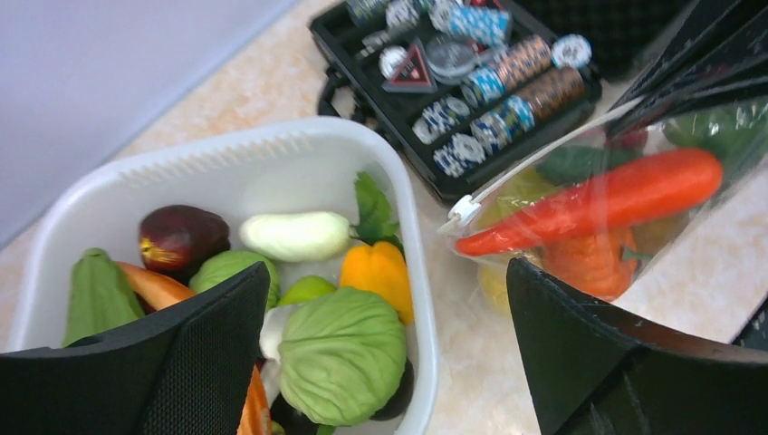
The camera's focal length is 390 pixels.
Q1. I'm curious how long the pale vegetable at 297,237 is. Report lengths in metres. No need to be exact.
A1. Maybe 0.12 m.

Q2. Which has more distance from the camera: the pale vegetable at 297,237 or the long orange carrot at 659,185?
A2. The farther one is the pale vegetable.

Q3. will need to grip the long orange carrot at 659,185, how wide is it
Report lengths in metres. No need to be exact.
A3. It measures about 0.03 m.

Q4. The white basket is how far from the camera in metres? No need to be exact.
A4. About 0.38 m.

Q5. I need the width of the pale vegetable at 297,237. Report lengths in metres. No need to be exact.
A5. Best guess: 0.05 m.

